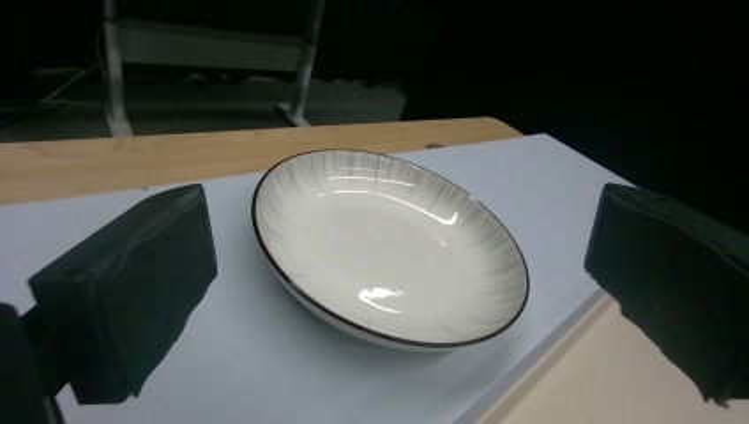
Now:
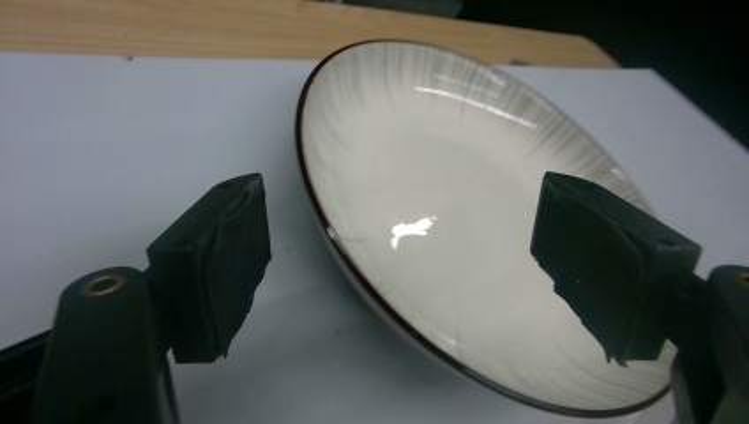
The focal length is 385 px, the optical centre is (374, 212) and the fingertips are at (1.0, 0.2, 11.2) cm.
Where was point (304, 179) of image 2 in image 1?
[260, 243]
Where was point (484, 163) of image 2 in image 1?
[398, 219]
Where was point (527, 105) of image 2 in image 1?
[419, 176]
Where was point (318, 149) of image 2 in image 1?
[269, 224]
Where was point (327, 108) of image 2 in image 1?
[273, 199]
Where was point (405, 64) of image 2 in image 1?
[327, 164]
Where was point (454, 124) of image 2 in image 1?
[370, 196]
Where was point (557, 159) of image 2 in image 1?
[448, 208]
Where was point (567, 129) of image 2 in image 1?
[450, 187]
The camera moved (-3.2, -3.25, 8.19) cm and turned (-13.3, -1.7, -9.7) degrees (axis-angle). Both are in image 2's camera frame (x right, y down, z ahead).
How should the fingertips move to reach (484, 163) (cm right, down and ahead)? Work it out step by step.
Same point in image 1: (398, 219)
Lens distortion: small
Corrected for the turn = (398, 219) rotated by (13.3, 1.7, 9.7) degrees = (416, 134)
Parallax in x = 416 - 484 = -68 px
Pixels from centre = 416 - 374 = 42 px
Depth = (focal length * move right - pixels from centre * move ahead) / parallax = (385 * (-3.2) - 42 * 8.19) / (-68) = (-1232 - 343.98) / (-68) = -1575.98 / (-68) = 23.2 cm
Right of the camera = (x - centre x) * depth / focal length = (484 - 374) * 23.2 / 385 = 6.6 cm
Down from the camera = (y - centre y) * depth / focal length = (163 - 212) * 23.2 / 385 = -3.0 cm
Offset = (right, down, depth) - fingertips = (6.6, -3.0, 23.2) - (1.0, 0.2, 11.2) = (5.6, -3.2, 12.0) cm
Between the fingers? no
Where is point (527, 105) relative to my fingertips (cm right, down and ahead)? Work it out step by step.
Same point in image 1: (419, 176)
Lens distortion: small
Corrected for the turn = (419, 176) rotated by (13.3, 1.7, 9.7) degrees = (447, 92)
Parallax in x = 447 - 527 = -80 px
Pixels from centre = 447 - 374 = 73 px
Depth = (focal length * move right - pixels from centre * move ahead) / parallax = (385 * (-3.2) - 73 * 8.19) / (-80) = (-1232 - 597.87) / (-80) = -1829.87 / (-80) = 22.9 cm
Right of the camera = (x - centre x) * depth / focal length = (527 - 374) * 22.9 / 385 = 9.1 cm
Down from the camera = (y - centre y) * depth / focal length = (105 - 212) * 22.9 / 385 = -6.4 cm
Offset = (right, down, depth) - fingertips = (9.1, -6.4, 22.9) - (1.0, 0.2, 11.2) = (8.1, -6.6, 11.7) cm
Between the fingers? no
